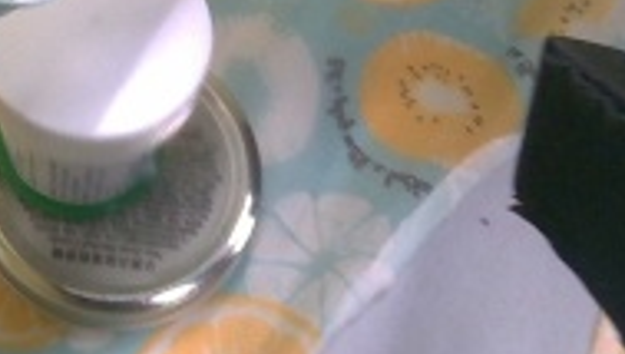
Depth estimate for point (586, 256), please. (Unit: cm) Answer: Roughly 9.8 cm.
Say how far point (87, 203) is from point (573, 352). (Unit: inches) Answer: They're about 5.5 in apart.
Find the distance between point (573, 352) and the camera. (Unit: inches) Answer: The camera is 8.3 in from point (573, 352).
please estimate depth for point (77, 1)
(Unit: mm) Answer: That's 118 mm.
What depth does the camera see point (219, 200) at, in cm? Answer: Maybe 16.9 cm.
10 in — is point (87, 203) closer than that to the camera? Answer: Yes
